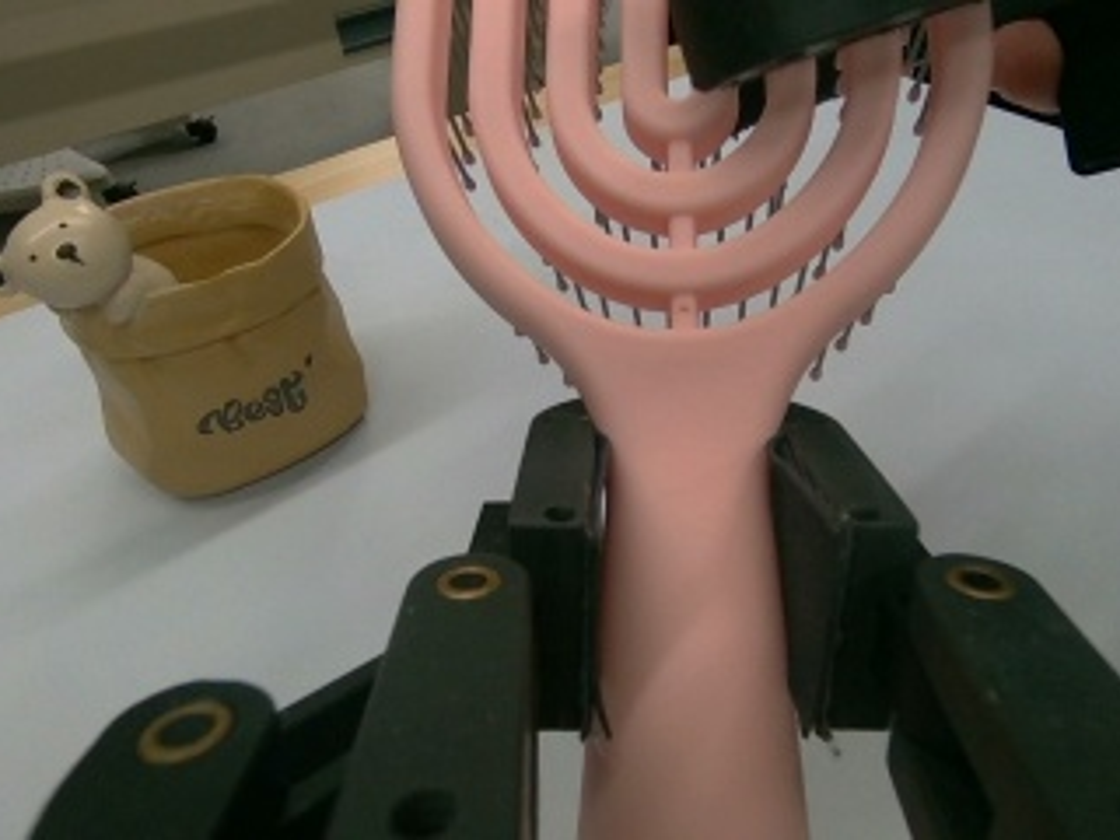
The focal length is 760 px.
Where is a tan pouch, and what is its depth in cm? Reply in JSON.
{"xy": [229, 376], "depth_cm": 22.5}
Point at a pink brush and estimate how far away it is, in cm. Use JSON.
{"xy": [687, 484], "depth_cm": 7.7}
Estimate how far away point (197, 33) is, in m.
1.23
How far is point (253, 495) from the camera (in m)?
0.25
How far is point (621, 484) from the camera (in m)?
0.08
